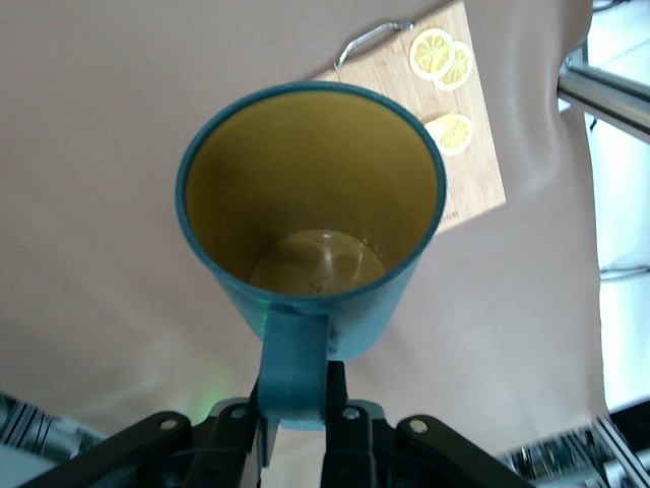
| farthest of the spot at (x=463, y=344) and the spot at (x=40, y=322) | the spot at (x=463, y=344) |
| the spot at (x=47, y=279) vs the spot at (x=390, y=273) farther | the spot at (x=47, y=279) |
| closer one (the spot at (x=421, y=240), the spot at (x=539, y=257)) | the spot at (x=421, y=240) |
| viewer distance to the spot at (x=281, y=25) | 18.9 inches |
